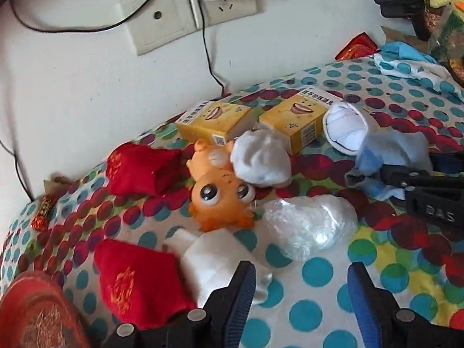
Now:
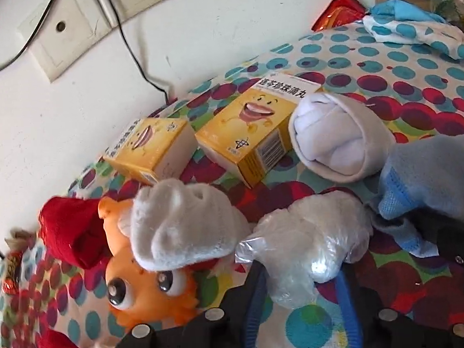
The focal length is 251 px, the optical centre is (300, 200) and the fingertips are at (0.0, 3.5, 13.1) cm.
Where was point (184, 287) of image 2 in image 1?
[251, 199]
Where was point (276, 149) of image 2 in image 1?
[311, 133]
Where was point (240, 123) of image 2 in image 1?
[291, 114]
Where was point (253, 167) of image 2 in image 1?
[297, 141]
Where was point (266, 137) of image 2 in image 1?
[308, 124]
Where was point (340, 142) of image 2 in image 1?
[352, 132]
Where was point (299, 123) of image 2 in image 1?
[331, 117]
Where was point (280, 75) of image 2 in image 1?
[315, 89]
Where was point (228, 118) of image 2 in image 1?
[283, 110]
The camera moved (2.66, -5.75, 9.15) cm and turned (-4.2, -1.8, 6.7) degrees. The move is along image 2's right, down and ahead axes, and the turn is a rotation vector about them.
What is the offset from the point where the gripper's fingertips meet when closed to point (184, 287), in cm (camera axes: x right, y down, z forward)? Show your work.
In image 1: (251, 199)
Lens distortion: too large to triangulate
Depth by eye ≈ 11.7 cm
Right of the camera ≈ -6.1 cm
Down from the camera ≈ 4.6 cm
Offset = (right, down, depth) - fingertips = (-6.1, 4.6, 11.7) - (0.0, 3.5, 13.1) = (-6.1, 1.1, -1.4) cm
Would closing now pinch that exact spot? no
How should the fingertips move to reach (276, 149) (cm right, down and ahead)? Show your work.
In image 1: (311, 133)
Lens distortion: too large to triangulate
Depth by eye ≈ 16.5 cm
Right of the camera = (x - centre x) * depth / focal length = (276 - 300) * 16.5 / 251 = -1.6 cm
Down from the camera = (y - centre y) * depth / focal length = (149 - 200) * 16.5 / 251 = -3.4 cm
Offset = (right, down, depth) - fingertips = (-1.6, -3.4, 16.5) - (0.0, 3.5, 13.1) = (-1.6, -6.9, 3.4) cm
Would closing now pinch that exact spot? no
